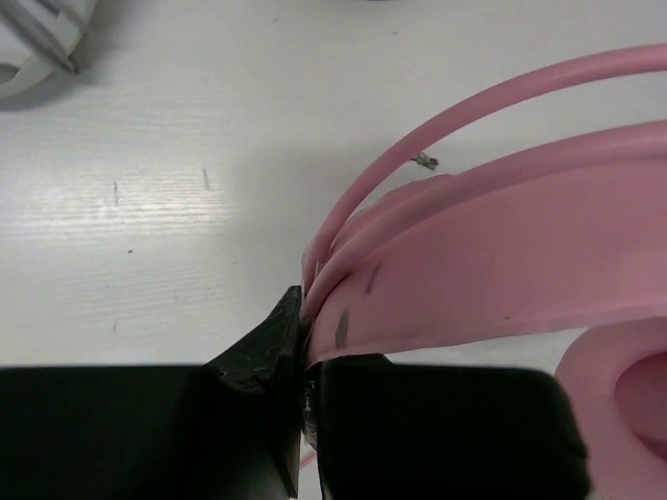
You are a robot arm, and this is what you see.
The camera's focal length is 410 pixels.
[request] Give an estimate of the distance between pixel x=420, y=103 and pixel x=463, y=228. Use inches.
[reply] roughly 11.0 inches
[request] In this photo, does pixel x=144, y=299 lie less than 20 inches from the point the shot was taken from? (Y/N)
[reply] Y
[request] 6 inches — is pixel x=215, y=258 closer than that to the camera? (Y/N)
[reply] N
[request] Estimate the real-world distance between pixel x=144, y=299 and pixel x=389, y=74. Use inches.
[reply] roughly 10.2 inches
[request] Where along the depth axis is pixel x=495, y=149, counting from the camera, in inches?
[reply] roughly 13.9 inches
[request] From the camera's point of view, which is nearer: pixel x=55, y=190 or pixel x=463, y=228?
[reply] pixel x=463, y=228
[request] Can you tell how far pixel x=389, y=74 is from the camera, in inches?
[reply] roughly 12.8 inches
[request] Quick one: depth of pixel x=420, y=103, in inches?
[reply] roughly 13.1 inches
